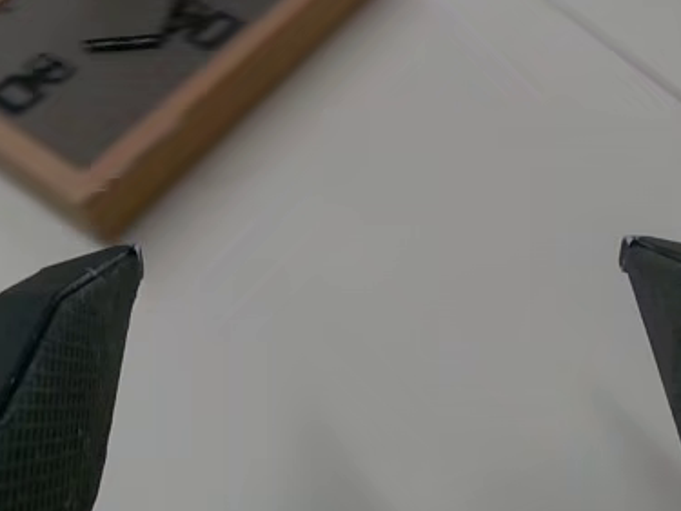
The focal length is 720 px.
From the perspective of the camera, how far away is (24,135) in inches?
8.82

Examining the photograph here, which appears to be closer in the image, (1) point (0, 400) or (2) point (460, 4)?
(1) point (0, 400)

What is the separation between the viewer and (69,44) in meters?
0.246

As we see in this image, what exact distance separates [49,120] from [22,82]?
0.080ft

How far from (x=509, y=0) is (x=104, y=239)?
17.3 cm

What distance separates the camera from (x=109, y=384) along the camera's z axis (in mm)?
92

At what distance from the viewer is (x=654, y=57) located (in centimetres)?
24.9

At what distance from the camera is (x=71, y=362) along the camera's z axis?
0.076m

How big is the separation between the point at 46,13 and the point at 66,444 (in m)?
0.229

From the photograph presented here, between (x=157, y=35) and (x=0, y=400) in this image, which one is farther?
(x=157, y=35)

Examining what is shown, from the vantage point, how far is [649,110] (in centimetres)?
23.7

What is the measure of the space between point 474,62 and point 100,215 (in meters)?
0.139

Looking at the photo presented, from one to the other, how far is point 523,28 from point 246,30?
102 millimetres

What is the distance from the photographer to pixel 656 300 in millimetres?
98

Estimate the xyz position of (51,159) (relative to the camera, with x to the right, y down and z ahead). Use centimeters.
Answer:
(-9.0, -3.0, 21.7)

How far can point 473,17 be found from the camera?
0.871ft

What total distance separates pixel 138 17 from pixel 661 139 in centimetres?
18.4

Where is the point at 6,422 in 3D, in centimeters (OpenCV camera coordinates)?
(-2.9, 1.4, 6.2)

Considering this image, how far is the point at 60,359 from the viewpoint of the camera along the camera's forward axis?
0.074 m

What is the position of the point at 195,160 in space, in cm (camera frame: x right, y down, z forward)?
(-4.9, -3.2, 23.9)
